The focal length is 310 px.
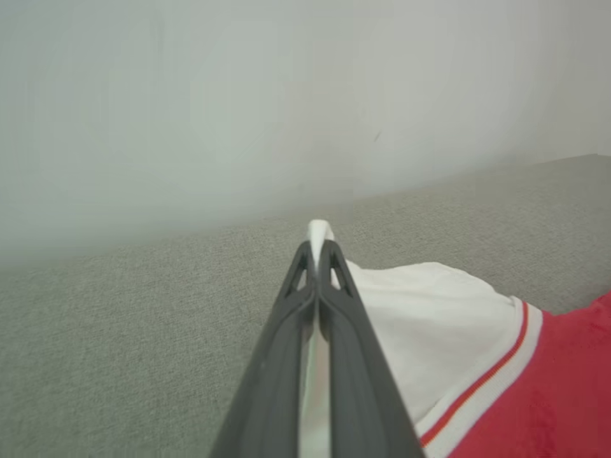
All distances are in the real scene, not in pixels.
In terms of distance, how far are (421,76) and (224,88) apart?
0.876ft

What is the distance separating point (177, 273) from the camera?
8.66 inches

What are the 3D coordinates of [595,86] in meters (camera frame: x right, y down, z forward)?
(0.570, -0.281, 0.567)

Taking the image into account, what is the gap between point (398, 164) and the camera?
1.616ft

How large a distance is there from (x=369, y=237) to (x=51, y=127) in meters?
0.311

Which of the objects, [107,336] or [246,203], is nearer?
[107,336]

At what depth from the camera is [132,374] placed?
0.519ft

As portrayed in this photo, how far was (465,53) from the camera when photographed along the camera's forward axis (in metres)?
0.419

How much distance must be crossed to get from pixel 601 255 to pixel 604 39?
19.74 inches

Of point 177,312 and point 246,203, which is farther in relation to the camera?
point 246,203

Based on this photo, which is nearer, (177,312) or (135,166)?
(177,312)

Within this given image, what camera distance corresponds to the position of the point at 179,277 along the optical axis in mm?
217

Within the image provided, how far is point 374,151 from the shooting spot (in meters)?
0.458

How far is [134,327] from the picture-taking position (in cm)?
18.0

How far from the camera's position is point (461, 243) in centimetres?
27.0

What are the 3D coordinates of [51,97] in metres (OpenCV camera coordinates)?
(-0.228, -0.118, 0.269)

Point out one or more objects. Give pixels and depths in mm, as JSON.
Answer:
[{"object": "pale wall", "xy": [159, 96], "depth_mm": 305}]

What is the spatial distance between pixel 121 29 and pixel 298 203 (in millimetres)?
281
